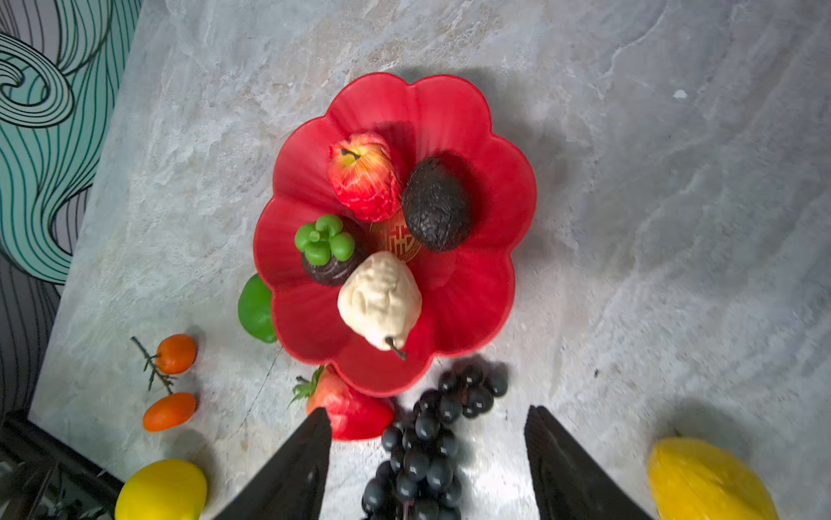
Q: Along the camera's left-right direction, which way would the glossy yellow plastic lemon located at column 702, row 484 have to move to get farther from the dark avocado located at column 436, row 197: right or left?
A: Right.
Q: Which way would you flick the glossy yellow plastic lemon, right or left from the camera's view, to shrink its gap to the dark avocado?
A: Left.
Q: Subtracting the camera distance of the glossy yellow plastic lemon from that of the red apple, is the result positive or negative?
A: Positive.
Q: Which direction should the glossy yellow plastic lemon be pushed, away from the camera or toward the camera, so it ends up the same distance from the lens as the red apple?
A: Away from the camera.
